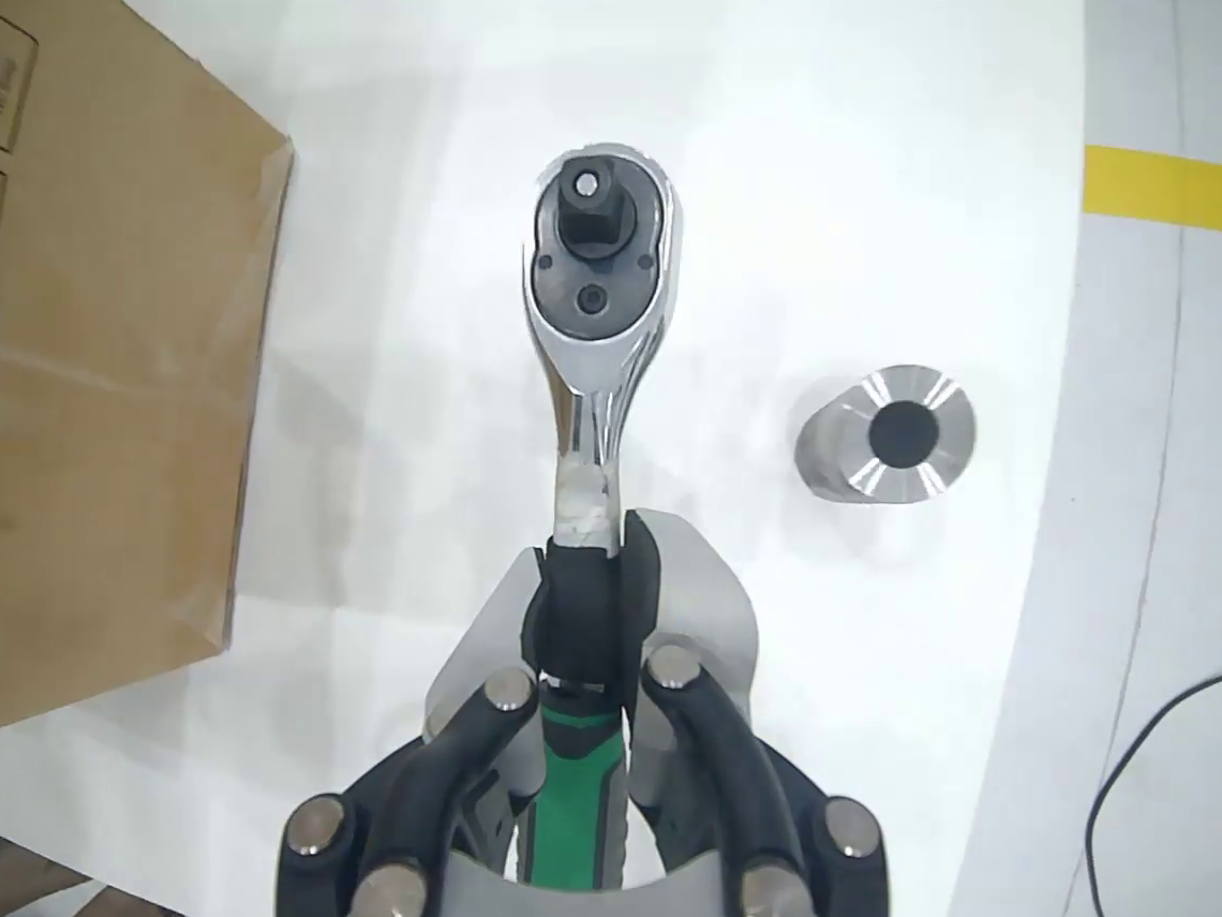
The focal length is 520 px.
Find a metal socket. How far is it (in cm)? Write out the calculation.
Pixel: (890, 438)
Edge pixels: (885, 368), (885, 503)
Size in the image = 503 - 368 = 135 px
Actual size: about 3.9 cm
Depth = focal length * actual size / size in the image = 520 * 3.9 / 135 = 15.0 cm
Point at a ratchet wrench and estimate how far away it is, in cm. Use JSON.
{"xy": [599, 251], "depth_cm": 8.6}
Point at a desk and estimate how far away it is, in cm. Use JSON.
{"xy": [418, 91], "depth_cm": 20.0}
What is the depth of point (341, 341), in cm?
21.9
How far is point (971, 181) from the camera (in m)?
0.174
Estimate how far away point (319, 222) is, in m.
0.214
